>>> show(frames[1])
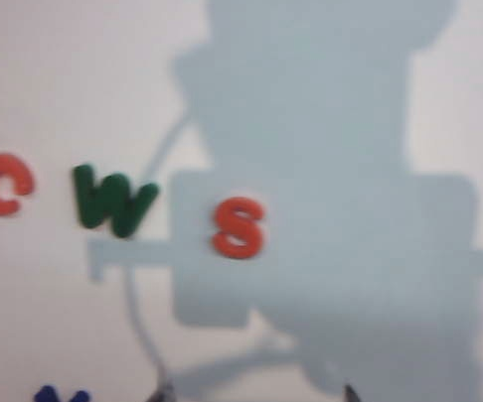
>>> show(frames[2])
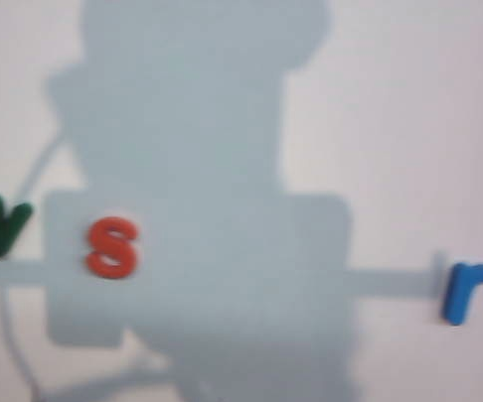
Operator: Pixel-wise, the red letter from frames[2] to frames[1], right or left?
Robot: right
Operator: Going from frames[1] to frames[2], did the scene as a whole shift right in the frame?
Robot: no
